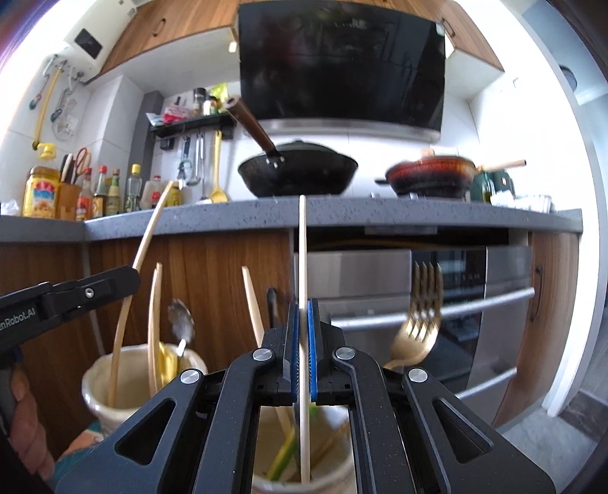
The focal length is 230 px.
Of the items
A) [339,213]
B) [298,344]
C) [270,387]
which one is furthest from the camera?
[339,213]

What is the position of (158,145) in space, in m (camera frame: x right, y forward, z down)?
(-0.707, 0.892, -0.511)

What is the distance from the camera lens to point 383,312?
14.73 inches

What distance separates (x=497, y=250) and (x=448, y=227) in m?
0.174

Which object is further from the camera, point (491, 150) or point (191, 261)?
point (491, 150)

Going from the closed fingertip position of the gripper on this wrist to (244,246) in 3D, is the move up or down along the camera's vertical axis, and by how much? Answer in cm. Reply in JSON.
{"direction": "up", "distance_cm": 4.3}

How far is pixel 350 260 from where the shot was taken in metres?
0.370

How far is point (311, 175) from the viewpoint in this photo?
1.875ft

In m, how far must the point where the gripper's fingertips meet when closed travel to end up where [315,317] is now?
0.027

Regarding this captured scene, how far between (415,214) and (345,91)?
0.735 m

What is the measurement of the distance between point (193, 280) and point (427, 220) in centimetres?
40.2

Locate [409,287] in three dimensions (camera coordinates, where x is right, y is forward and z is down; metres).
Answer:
(0.182, 0.374, 0.062)

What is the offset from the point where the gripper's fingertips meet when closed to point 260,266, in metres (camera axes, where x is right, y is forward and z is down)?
(-0.071, 0.238, -0.013)

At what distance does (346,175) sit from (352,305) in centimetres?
39.5

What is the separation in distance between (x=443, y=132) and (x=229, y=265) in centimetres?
118.3

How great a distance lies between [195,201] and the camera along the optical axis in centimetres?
89.7

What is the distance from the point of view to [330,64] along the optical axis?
710 millimetres

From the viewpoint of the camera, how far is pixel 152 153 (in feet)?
2.907

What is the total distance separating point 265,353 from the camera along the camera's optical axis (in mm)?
79

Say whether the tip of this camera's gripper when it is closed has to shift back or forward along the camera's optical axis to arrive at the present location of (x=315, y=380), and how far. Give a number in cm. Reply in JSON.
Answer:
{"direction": "back", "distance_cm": 5.8}

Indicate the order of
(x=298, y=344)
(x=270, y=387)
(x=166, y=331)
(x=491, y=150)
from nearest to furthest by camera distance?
(x=270, y=387)
(x=298, y=344)
(x=166, y=331)
(x=491, y=150)

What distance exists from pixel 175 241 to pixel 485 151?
1.413 meters

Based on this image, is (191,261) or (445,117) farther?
(445,117)

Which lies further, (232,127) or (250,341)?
(232,127)

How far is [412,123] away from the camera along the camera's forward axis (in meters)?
0.845

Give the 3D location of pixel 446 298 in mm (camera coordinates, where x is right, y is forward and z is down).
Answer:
(267, 376, 89)

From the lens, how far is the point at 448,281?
37.6cm
